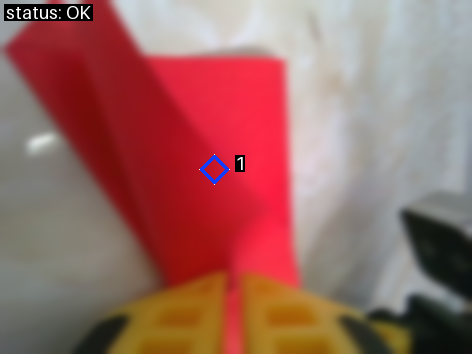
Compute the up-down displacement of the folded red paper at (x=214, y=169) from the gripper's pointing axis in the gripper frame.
up: 3.8 centimetres

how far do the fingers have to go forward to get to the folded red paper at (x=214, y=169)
0.6 centimetres

